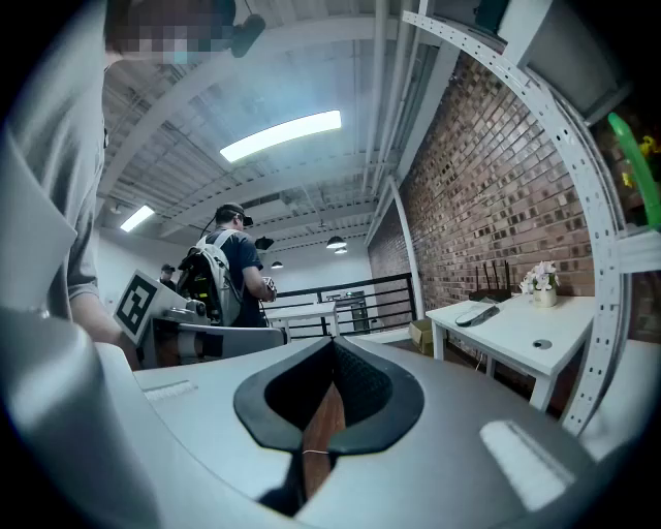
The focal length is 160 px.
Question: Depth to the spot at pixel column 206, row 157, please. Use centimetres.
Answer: Looks like 163.0 cm.

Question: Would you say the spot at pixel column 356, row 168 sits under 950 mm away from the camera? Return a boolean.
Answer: False

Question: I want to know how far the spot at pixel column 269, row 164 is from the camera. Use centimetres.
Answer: It's 223.5 cm away.

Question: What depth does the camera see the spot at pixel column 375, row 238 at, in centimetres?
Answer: Maybe 414.1 cm.

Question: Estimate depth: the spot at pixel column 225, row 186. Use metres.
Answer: Its depth is about 2.460 m.

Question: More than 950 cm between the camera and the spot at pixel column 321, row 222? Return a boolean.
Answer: False

